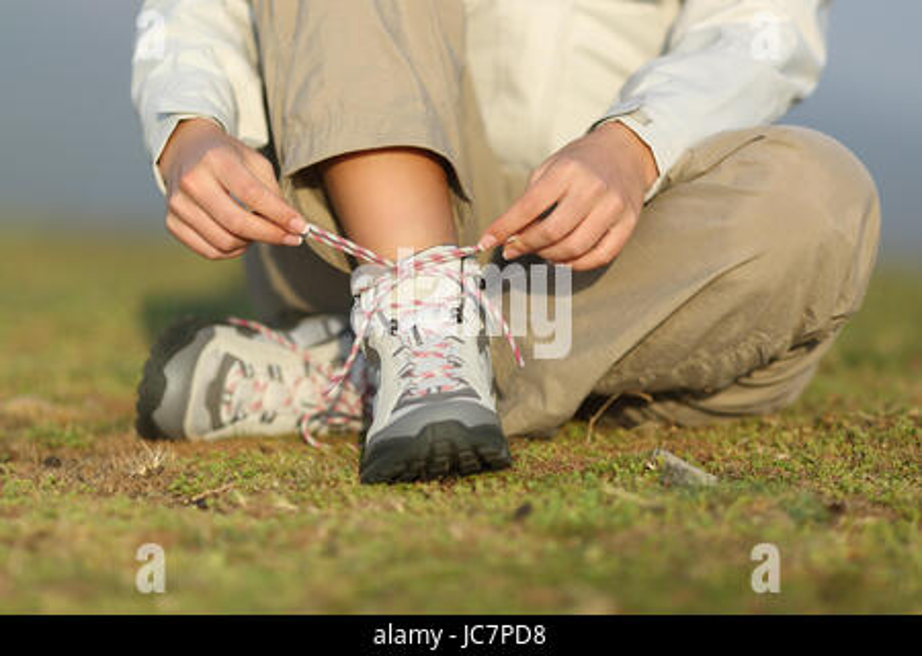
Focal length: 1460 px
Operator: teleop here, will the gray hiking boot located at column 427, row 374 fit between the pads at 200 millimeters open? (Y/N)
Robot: Y.
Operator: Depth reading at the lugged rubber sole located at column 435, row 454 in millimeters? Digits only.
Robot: 1015
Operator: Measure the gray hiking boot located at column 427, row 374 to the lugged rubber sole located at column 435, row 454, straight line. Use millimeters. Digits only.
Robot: 75
